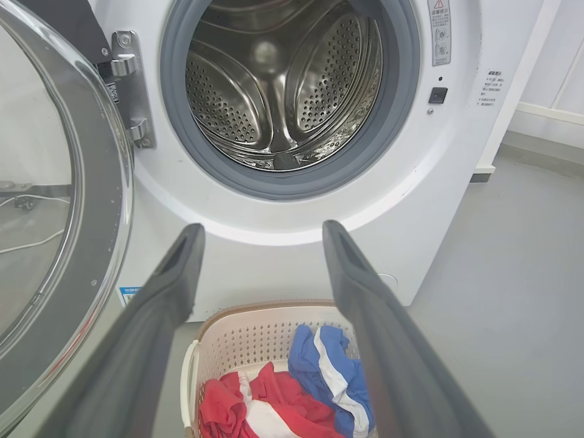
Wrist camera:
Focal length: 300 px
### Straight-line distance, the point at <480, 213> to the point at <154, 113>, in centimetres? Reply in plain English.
Straight-line distance, the point at <480, 213> to the point at <154, 113>: 111.7 centimetres.

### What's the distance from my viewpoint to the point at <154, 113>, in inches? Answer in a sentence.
Looking through the camera, the point at <154, 113> is about 14.8 inches away.

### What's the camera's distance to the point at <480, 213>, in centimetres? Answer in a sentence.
Seen from the camera, the point at <480, 213> lies at a depth of 108.8 centimetres.

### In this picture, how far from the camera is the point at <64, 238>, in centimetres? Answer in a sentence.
The point at <64, 238> sits 26.8 centimetres from the camera.

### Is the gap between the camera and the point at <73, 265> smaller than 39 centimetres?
yep

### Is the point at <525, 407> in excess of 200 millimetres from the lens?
yep

